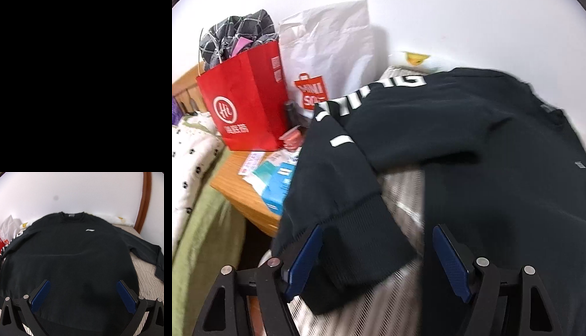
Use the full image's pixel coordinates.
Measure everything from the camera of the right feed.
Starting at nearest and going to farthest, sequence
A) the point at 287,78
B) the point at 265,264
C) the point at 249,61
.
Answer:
the point at 265,264
the point at 249,61
the point at 287,78

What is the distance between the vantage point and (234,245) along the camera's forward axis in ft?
1.34

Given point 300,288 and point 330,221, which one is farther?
point 330,221

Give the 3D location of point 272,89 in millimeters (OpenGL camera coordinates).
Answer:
(-240, 183, -321)

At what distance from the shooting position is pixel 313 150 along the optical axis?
16.2cm

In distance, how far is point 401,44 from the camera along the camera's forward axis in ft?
1.15

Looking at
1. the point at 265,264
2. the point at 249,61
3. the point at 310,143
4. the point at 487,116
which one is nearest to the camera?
the point at 265,264

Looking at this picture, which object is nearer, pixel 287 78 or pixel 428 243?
pixel 428 243

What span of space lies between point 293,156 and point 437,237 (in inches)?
14.83

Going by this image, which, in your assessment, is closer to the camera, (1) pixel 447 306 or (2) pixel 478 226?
(1) pixel 447 306

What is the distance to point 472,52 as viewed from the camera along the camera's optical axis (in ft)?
1.02

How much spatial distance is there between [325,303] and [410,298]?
5.6 centimetres

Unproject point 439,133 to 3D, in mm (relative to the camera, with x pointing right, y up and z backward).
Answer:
(59, 34, -164)

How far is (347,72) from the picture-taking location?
13.26 inches

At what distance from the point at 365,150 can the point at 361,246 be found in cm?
8.8

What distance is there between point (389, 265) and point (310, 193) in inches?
3.17

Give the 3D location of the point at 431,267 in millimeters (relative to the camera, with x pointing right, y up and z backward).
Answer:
(35, -66, -103)

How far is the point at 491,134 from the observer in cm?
19.7

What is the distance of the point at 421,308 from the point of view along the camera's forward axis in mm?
86

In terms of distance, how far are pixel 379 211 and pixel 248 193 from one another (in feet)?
1.17

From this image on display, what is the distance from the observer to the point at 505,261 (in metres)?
0.10

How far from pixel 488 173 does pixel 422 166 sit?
0.07 metres

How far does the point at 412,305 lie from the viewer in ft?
0.29
